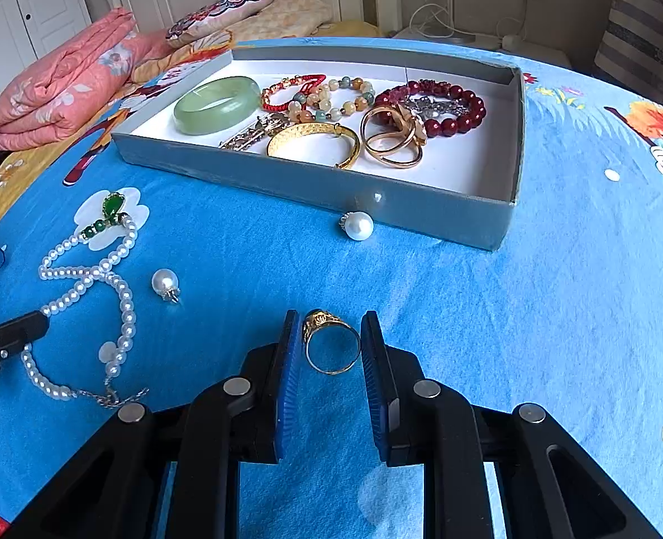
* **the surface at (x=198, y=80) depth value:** 0.287 meters
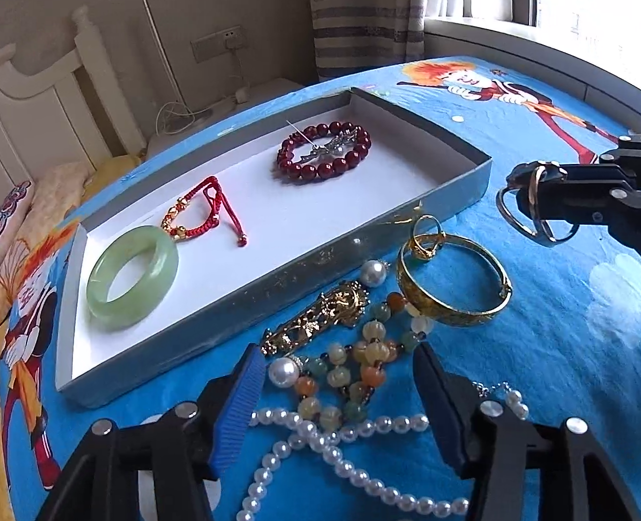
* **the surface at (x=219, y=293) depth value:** 0.173 meters
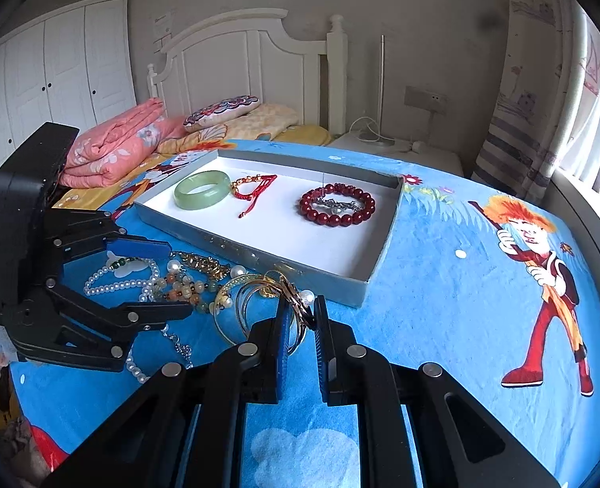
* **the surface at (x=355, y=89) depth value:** 0.912 meters
